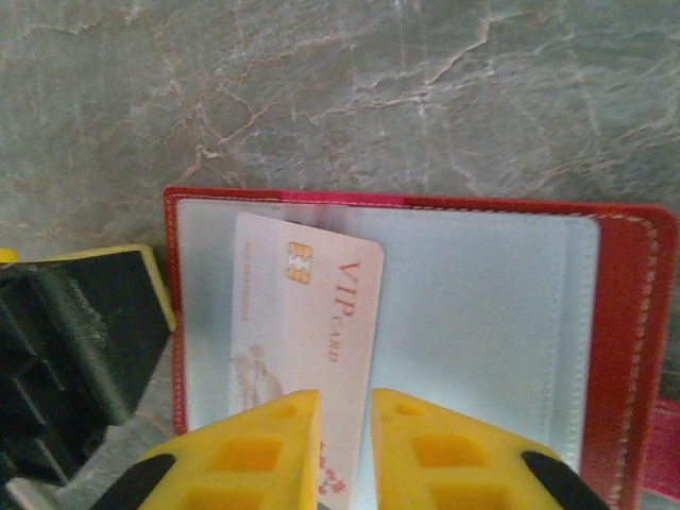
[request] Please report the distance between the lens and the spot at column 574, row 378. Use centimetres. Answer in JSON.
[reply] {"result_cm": 9.1}
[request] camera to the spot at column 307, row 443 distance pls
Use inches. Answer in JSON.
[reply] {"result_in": 2.7}
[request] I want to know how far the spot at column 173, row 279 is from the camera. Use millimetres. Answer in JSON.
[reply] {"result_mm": 166}
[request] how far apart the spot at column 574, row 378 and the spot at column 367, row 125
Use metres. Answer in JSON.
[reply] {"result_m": 0.082}
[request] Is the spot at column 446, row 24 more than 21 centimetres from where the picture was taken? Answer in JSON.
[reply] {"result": false}
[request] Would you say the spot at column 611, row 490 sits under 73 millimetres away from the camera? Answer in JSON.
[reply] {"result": false}
